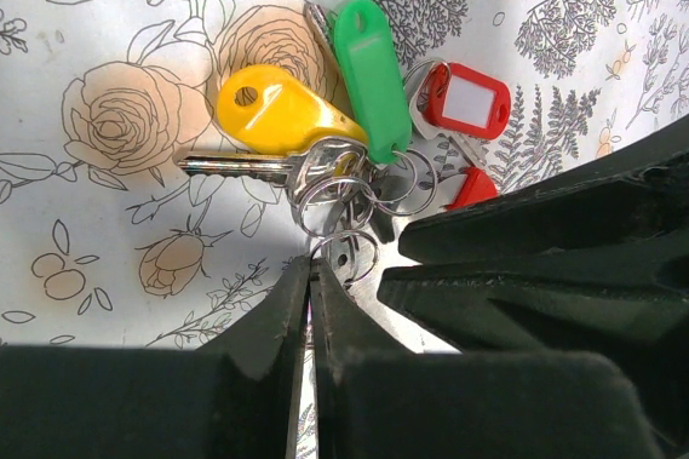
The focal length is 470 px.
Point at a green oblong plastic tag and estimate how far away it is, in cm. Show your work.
Location: (366, 76)
Edge pixels: (352, 1), (392, 163)
Span in the image = √((392 − 352)² + (163 − 1)²) = 167 px
Actual span ≈ 4.9 cm
Distance = focal length × actual span ÷ span in the image = 470 × 4.9 ÷ 167 = 13.8 cm
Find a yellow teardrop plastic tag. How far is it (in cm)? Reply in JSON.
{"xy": [275, 114], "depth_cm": 11.9}
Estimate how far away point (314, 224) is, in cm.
14.8
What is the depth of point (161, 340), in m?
0.131
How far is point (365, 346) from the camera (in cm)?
8.1
